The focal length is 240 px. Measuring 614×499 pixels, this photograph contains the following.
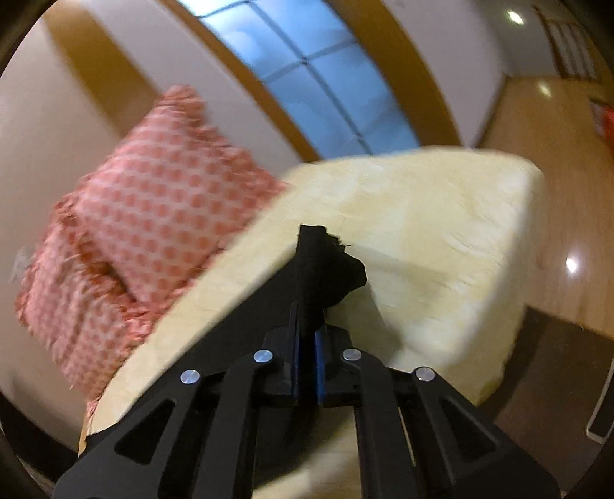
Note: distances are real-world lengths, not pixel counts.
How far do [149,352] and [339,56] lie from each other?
154.0 centimetres

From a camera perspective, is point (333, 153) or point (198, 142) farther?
point (333, 153)

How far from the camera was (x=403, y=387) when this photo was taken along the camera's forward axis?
2.55 inches

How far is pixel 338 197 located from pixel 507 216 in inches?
8.18

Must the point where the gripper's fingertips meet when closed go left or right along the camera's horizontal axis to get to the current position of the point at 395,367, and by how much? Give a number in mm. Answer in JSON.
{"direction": "right", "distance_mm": 48}

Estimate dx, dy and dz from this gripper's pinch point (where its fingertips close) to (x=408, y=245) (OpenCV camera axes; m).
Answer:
(0.076, -0.040, 0.038)

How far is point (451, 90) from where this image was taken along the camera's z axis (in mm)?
1065

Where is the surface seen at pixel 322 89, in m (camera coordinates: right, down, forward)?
(0.088, -0.835, 1.026)

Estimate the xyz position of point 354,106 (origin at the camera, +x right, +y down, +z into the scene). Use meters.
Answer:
(0.268, -0.796, 1.121)

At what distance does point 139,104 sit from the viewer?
1.461ft

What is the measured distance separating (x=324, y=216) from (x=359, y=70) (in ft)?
4.358

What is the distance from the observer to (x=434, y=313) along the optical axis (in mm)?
118

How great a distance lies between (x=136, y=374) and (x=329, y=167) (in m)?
0.538

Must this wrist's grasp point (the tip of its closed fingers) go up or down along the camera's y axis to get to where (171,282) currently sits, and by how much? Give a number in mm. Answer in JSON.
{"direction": "down", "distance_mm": 32}

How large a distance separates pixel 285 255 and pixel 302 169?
294 millimetres

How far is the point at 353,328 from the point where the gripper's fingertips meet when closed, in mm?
39

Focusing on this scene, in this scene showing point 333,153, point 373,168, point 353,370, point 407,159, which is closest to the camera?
point 353,370

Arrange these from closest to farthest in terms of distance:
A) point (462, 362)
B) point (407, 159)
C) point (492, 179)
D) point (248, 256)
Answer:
point (462, 362) → point (492, 179) → point (407, 159) → point (248, 256)

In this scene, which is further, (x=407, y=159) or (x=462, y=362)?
(x=407, y=159)

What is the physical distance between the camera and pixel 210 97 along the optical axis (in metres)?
0.543

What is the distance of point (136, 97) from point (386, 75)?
1.362 metres

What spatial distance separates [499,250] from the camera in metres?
0.114

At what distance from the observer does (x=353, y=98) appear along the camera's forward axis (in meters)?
1.106

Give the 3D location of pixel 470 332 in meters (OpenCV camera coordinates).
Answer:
(0.088, 0.044, 0.099)

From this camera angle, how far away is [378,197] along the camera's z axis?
0.791 ft

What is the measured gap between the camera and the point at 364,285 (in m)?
0.167
